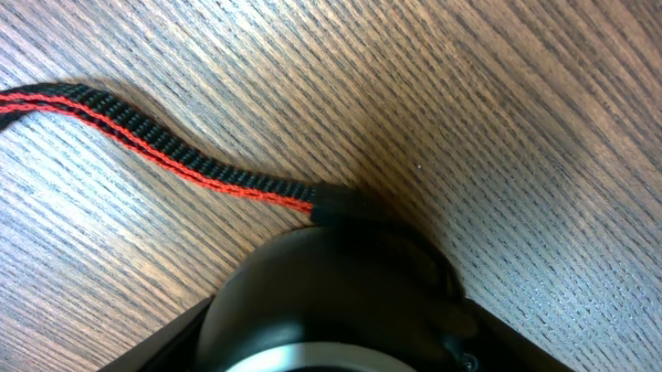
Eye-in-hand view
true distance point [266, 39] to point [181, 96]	23 mm.
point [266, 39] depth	75 mm.
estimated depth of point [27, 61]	78 mm.
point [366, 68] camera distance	77 mm.
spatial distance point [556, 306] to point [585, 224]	25 mm.
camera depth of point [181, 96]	80 mm.
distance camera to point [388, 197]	87 mm.
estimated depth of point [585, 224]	88 mm.
